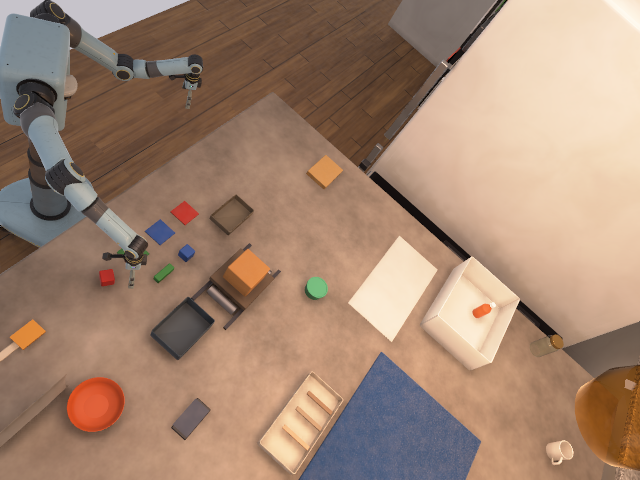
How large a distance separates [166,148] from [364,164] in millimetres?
1501

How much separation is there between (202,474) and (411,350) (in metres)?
1.09

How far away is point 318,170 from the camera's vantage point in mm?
2577

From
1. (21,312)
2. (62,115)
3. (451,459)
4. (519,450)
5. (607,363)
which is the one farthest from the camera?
(607,363)

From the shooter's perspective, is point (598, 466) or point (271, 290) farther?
point (598, 466)

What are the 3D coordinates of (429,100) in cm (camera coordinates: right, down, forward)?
(58.4, -74.3, 257.3)

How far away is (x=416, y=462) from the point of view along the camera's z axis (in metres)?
2.05

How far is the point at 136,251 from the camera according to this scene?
1.68 meters

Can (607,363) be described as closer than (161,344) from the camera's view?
No

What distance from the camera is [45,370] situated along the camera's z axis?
1.68m

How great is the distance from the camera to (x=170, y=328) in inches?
75.32

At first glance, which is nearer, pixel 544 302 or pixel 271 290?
pixel 271 290

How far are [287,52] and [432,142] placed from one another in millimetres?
2250

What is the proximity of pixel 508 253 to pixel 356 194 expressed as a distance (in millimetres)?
1013

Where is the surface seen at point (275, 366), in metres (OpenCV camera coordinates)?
(-0.186, 0.528, 2.016)

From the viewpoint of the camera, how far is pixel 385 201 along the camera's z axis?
2.71 meters

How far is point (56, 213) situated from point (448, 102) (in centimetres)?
216.8

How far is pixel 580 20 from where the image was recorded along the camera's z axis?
1978 mm

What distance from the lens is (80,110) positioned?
10.786 ft

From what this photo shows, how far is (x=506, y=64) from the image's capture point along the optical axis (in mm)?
2243

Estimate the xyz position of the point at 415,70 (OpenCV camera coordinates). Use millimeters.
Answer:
(1004, -1782, 5075)

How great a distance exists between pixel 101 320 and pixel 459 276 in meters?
1.66

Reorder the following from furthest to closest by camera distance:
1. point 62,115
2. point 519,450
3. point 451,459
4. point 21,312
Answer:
point 519,450, point 451,459, point 62,115, point 21,312
